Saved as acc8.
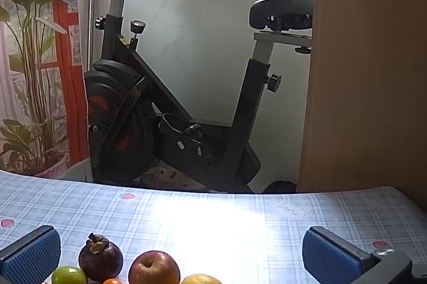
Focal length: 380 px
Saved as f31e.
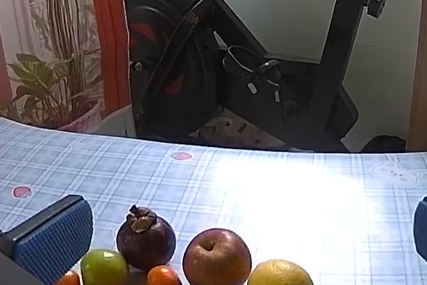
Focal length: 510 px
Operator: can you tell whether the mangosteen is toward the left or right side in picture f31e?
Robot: left
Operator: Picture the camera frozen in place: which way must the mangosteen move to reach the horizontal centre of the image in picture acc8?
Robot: right
